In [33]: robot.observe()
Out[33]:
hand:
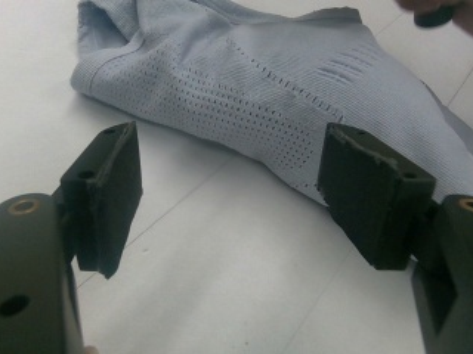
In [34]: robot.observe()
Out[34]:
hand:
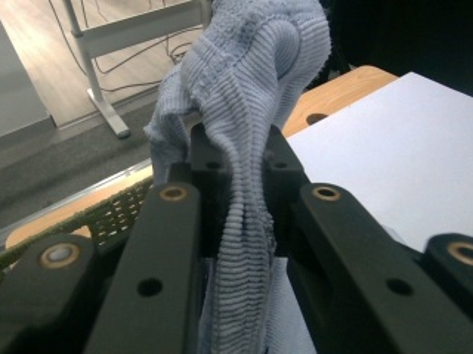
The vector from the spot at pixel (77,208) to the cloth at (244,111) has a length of 43.7 cm.
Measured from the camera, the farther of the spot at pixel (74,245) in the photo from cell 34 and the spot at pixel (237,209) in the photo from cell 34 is the spot at pixel (237,209) in the photo from cell 34.
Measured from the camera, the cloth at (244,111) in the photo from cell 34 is 9.4 cm away.
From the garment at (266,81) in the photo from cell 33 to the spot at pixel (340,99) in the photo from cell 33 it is 3.9 cm.
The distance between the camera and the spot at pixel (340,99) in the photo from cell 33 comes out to 17.1 cm.
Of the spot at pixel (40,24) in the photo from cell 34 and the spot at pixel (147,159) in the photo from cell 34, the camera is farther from the spot at pixel (40,24) in the photo from cell 34.
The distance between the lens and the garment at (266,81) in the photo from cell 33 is 17.5 cm.
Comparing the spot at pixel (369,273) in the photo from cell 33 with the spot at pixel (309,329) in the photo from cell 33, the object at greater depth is the spot at pixel (369,273) in the photo from cell 33.
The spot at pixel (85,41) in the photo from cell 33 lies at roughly 21.9 cm from the camera.
